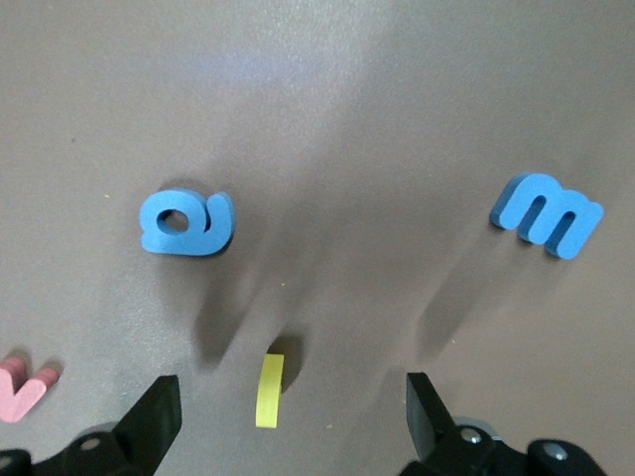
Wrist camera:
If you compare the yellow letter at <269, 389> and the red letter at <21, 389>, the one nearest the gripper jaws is the yellow letter.
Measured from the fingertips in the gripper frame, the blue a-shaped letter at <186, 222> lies 4cm to the left, 7cm up and 1cm back.
